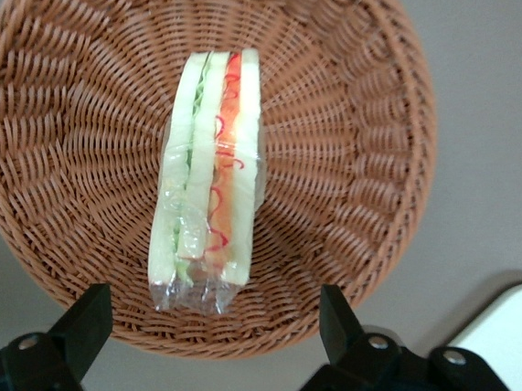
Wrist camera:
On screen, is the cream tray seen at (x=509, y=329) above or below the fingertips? The cream tray seen at (x=509, y=329) appears below the fingertips in the picture.
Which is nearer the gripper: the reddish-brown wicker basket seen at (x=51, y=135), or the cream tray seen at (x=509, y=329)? Go with the reddish-brown wicker basket.
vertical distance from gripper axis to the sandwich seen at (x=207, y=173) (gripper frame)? That's 5.1 centimetres up, gripper frame.
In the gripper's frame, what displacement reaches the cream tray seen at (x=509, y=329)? The gripper should go 23.8 centimetres to the right, 9.9 centimetres down and 12.0 centimetres forward.
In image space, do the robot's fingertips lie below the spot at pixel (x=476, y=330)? No.
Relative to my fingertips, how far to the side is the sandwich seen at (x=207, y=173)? My estimate is 0.6 centimetres to the left.
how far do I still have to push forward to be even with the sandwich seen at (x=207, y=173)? About 2.2 centimetres.
